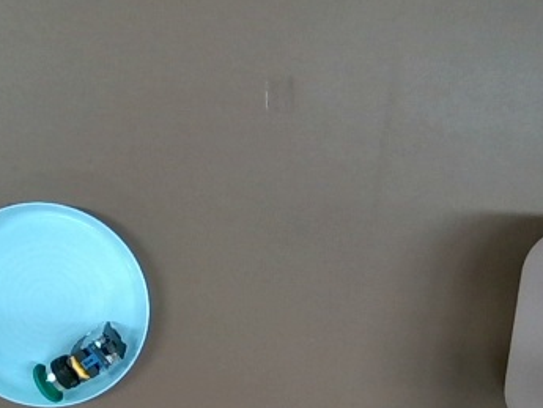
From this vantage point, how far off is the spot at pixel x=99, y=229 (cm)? about 52.1 centimeters
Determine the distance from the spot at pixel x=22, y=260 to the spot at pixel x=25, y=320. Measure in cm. about 5.5 centimeters
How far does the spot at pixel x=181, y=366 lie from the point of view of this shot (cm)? about 54.5 centimeters
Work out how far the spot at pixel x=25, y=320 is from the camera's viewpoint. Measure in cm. about 52.7 centimeters
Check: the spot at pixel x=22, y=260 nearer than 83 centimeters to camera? yes
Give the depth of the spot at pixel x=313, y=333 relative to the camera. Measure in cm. about 55.2 centimeters
